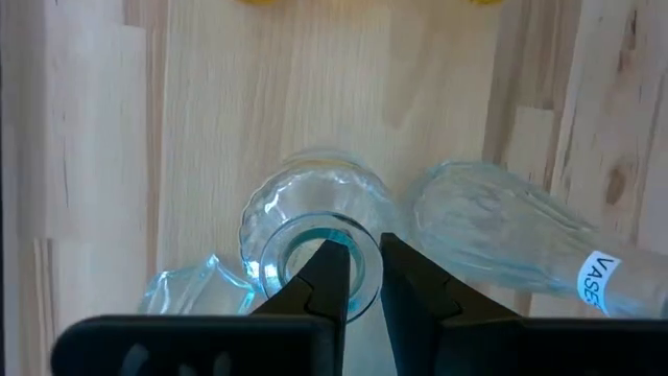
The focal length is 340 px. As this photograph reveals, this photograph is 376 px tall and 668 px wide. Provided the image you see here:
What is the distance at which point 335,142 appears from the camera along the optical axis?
0.20 meters

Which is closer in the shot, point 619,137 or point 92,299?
point 92,299

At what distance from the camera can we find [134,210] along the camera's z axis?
0.23 metres

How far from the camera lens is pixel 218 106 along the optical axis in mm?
194

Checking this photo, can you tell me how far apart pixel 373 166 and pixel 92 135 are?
186 mm

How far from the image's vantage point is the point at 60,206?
223 mm

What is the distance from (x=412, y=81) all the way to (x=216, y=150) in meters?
0.12

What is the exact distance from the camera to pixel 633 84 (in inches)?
11.24

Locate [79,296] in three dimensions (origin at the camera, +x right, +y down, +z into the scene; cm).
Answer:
(-17.8, 7.3, 23.3)

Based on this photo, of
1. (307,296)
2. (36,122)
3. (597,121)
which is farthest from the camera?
(597,121)

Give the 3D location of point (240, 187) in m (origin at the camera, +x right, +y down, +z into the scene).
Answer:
(-0.056, -0.002, 0.200)

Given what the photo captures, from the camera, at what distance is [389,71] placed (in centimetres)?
20.5

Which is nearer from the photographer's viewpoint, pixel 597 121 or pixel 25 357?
pixel 25 357

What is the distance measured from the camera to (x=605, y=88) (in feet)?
0.93

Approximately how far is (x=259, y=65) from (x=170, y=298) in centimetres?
15.8

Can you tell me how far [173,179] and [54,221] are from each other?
102mm

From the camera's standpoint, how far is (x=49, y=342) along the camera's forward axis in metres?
0.23

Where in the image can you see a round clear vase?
(312,213)
